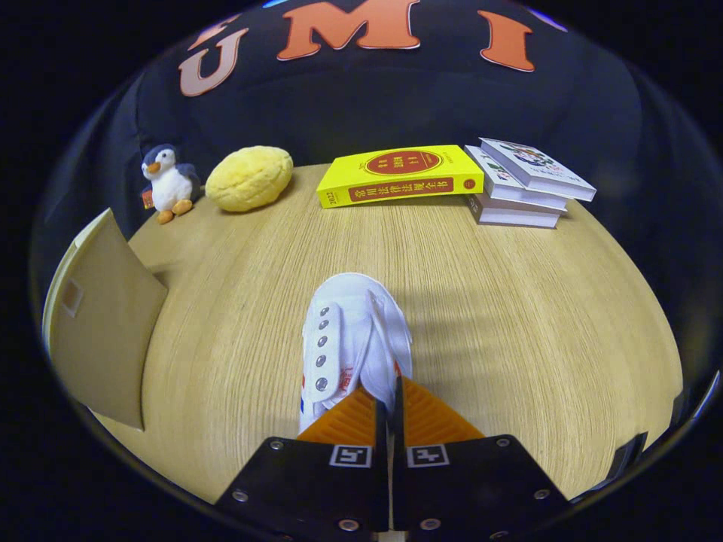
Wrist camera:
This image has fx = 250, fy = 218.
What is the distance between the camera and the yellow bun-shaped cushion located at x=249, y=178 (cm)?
approx. 35.4 cm
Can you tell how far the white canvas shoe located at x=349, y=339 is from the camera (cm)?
approx. 14.5 cm
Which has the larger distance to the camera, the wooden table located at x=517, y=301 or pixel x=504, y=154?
pixel x=504, y=154
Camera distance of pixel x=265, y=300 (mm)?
approx. 266 mm
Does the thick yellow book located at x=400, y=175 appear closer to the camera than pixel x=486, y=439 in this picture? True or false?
false
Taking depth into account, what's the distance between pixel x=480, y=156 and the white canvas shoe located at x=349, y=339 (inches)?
approx. 18.7 in
